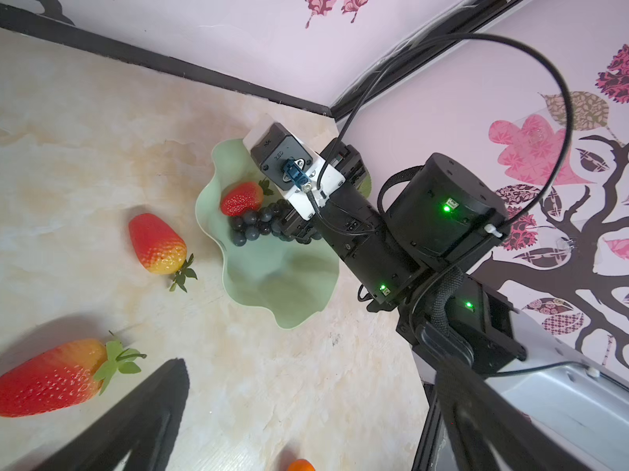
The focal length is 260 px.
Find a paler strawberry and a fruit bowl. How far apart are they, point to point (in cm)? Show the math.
Paler strawberry: at (160, 247), depth ≈ 24.1 cm
Fruit bowl: at (278, 275), depth ≈ 37.5 cm
Offset in the image plane ≈ 10.4 cm
Depth offset = 37.5 − 24.1 = 13.4 cm
Distance = √(offset in the image plane² + depth offset²) = √(10.4² + 13.4²) = 17.0 cm
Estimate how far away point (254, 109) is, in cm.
43.9
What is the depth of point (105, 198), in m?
0.245
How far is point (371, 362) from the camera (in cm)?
50.1
